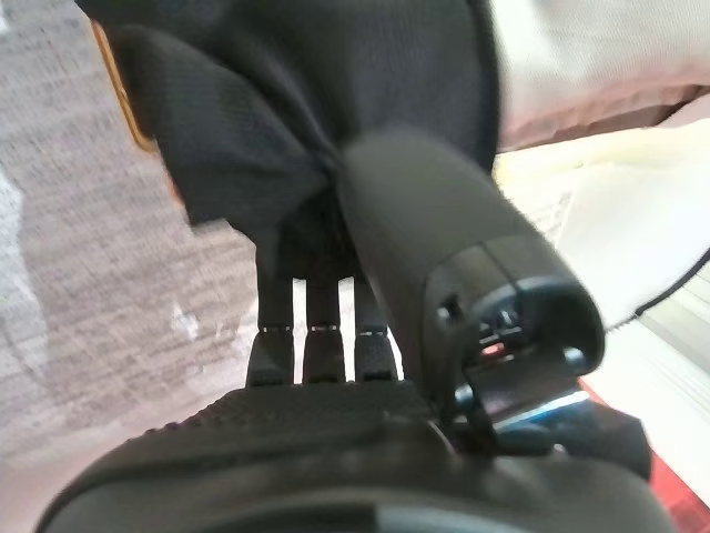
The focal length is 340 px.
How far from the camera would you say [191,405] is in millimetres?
1184

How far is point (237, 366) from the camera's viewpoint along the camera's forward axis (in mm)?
1162

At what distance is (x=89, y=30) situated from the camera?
22.70 inches

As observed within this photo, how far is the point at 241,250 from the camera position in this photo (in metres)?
0.928

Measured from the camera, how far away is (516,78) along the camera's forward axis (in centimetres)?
46.5

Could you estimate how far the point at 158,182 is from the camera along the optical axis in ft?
2.494

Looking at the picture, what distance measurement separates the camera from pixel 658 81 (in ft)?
1.582

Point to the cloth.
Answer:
(234, 123)
